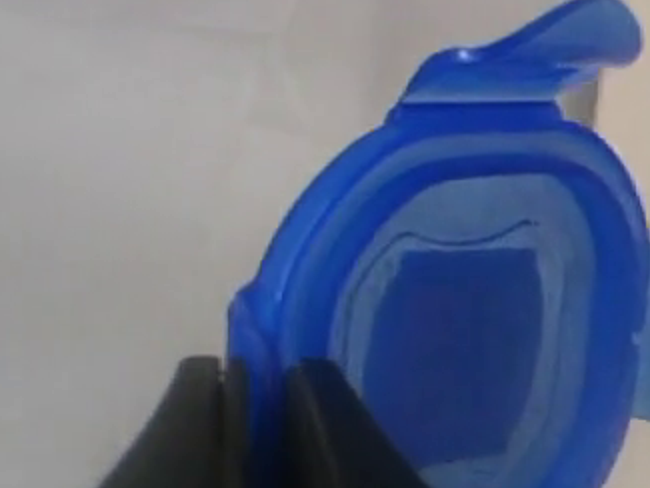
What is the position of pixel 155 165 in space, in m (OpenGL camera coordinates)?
(-0.078, 0.036, -0.448)

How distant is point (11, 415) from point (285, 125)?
18.2 cm

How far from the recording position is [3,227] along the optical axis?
16.60 inches

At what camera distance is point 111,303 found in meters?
0.434

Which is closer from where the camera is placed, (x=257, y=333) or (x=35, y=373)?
(x=257, y=333)

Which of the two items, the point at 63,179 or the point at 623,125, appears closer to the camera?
the point at 63,179

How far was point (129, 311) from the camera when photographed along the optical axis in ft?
1.434

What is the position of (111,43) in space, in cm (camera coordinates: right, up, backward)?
(-9.8, 9.3, -44.6)

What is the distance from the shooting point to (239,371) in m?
0.112

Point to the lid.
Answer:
(479,321)

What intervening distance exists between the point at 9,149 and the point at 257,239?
0.119 meters

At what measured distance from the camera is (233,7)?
0.468 meters

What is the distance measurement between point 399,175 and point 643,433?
339 mm

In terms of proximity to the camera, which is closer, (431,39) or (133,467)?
(133,467)

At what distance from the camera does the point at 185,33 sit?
459mm

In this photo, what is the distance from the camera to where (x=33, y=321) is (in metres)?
0.422

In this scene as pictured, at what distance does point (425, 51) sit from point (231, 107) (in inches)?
4.27

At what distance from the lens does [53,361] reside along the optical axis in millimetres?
424
